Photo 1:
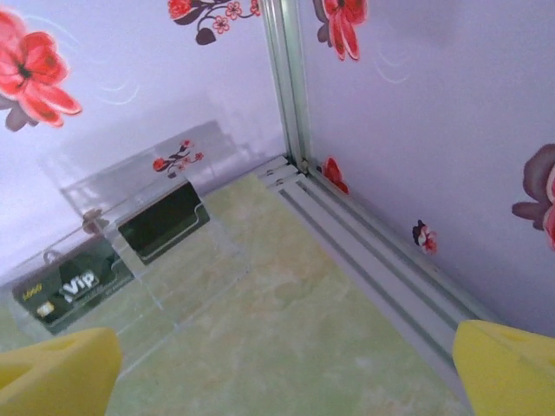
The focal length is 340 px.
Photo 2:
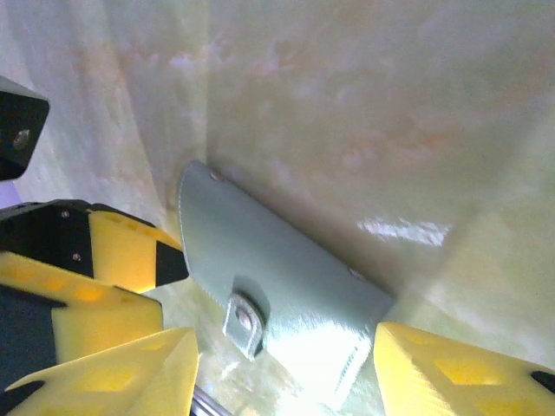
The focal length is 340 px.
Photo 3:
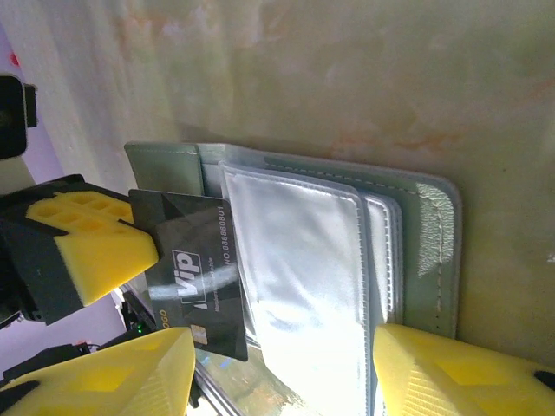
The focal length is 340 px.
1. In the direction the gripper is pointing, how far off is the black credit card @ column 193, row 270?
Approx. 2.3 in
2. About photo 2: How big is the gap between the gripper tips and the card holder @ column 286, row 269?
Approx. 1.3 in
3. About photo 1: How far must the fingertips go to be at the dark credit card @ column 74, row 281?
Approx. 11.5 in
